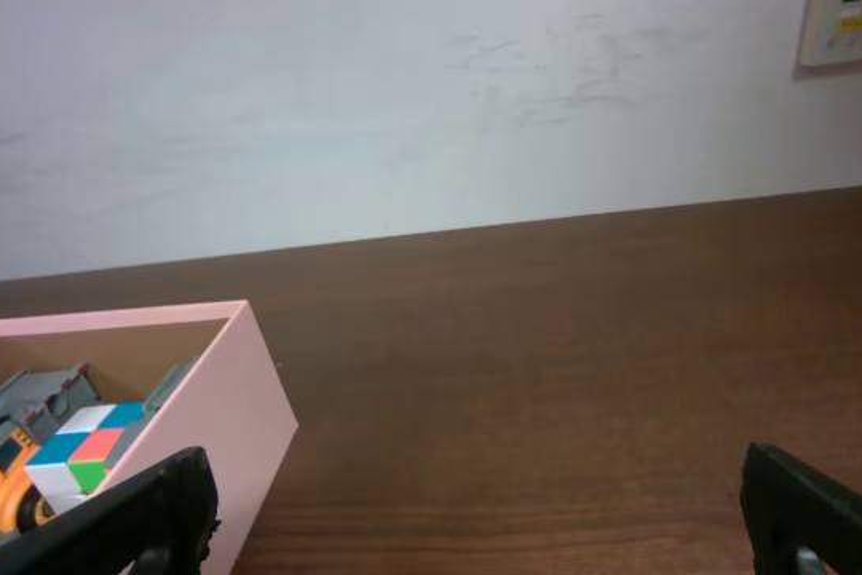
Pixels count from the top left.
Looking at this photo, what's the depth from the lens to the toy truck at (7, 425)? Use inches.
roughly 11.4 inches
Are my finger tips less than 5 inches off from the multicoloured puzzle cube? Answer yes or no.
no
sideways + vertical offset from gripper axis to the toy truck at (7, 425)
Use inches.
left 10.2 inches, then down 4.8 inches
